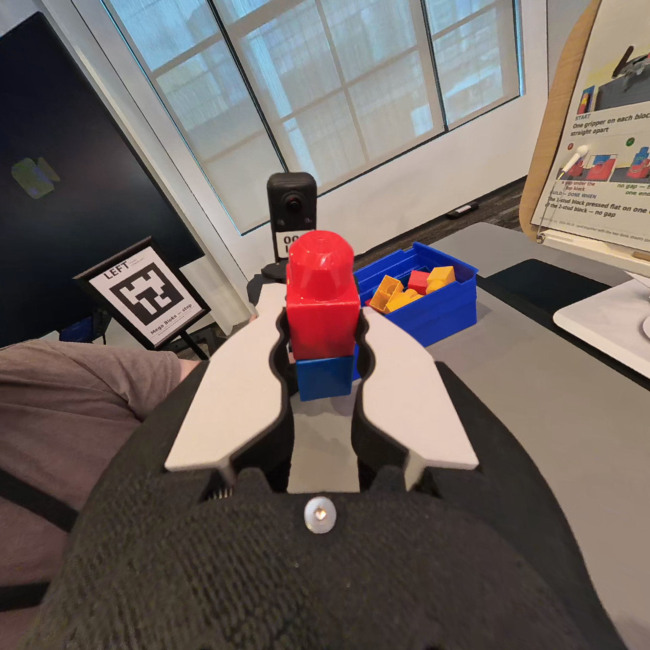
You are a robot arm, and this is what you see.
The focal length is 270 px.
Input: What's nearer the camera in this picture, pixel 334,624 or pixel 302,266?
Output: Pixel 334,624, I think.
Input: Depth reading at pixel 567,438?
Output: 27.9 cm, roughly.
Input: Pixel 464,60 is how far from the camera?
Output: It's roughly 238.6 cm from the lens.
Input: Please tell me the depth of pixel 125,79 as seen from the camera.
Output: Pixel 125,79 sits about 215.2 cm away.
